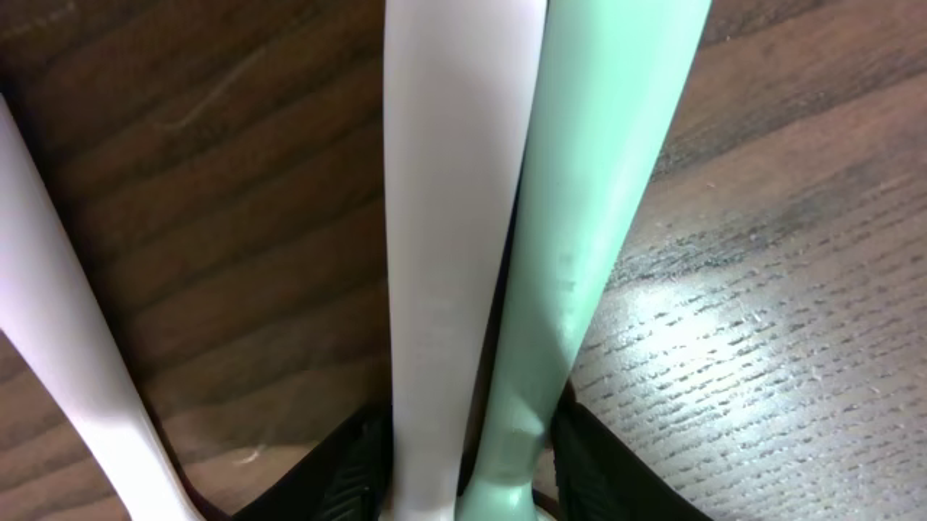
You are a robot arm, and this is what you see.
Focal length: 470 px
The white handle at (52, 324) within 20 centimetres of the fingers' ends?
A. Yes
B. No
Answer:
A
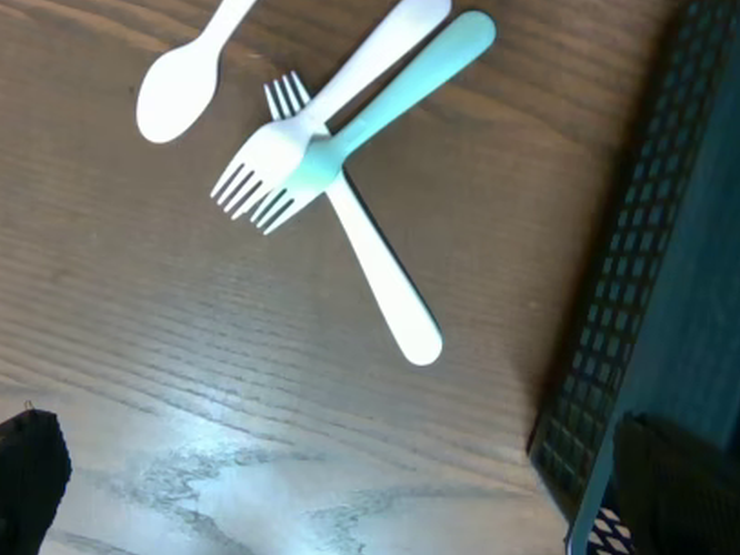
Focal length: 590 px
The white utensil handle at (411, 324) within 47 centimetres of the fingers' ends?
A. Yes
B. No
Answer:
A
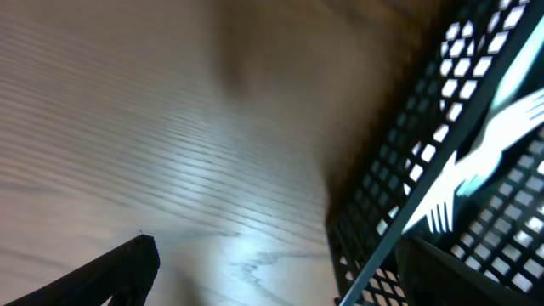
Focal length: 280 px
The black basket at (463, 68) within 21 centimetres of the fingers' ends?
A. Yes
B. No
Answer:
A
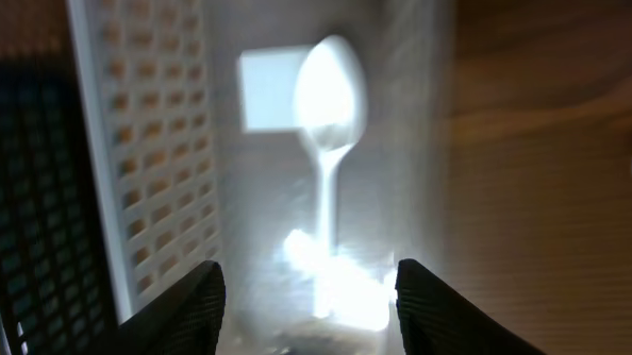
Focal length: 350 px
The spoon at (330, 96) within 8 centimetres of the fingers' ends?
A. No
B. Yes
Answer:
A
